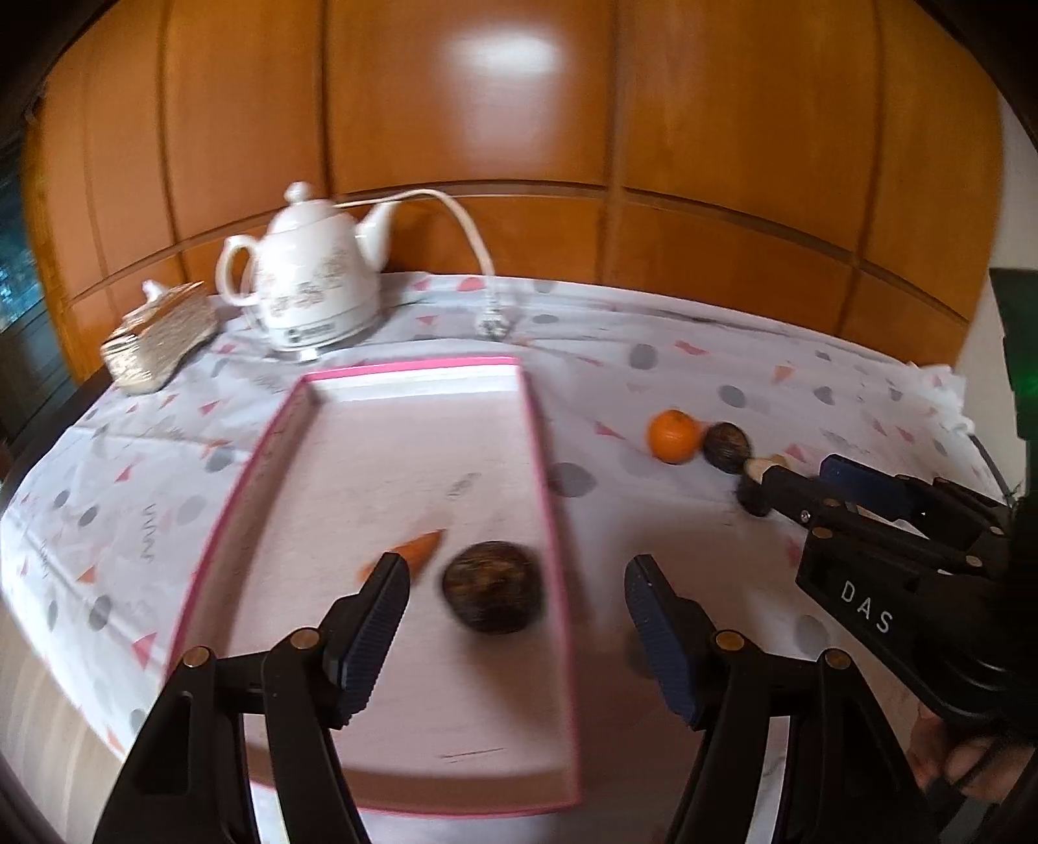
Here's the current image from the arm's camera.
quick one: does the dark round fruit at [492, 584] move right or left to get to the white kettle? Left.
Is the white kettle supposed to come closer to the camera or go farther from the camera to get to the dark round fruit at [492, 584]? Closer.
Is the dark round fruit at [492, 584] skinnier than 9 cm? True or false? True.
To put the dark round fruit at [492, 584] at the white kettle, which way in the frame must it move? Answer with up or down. Up.
